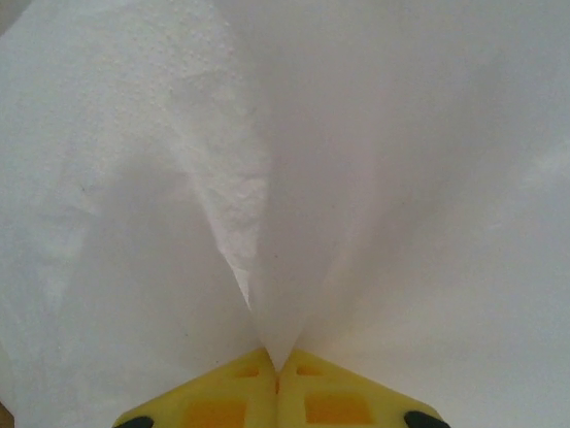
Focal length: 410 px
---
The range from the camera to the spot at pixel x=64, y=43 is 11cm.
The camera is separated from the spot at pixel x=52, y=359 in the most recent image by 12cm.
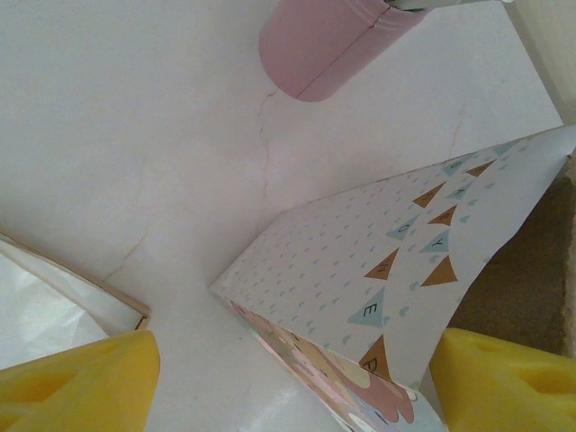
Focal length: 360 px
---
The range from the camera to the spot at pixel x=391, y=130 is 43cm.
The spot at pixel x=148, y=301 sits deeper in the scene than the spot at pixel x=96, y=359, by 23cm.
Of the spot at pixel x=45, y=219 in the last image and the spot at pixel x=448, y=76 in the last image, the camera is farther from the spot at pixel x=448, y=76 in the last image.
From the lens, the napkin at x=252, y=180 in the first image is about 11cm away.
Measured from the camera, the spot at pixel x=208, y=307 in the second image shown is 32cm away.
